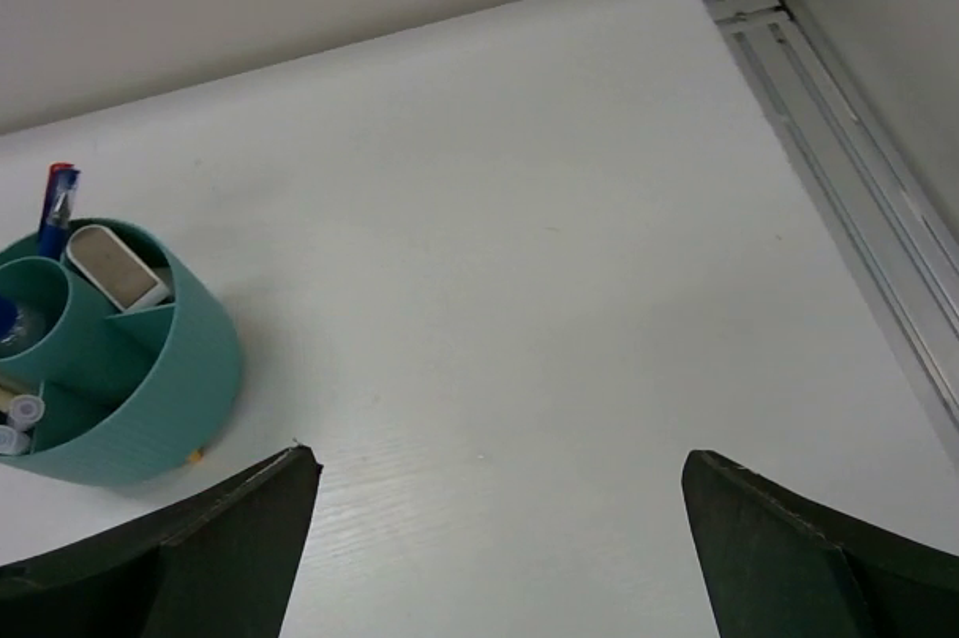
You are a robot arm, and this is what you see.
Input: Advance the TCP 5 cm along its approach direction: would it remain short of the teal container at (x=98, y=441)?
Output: Yes.
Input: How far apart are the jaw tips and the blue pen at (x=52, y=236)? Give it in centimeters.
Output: 32.9
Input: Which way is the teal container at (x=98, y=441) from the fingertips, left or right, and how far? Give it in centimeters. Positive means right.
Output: -20.2
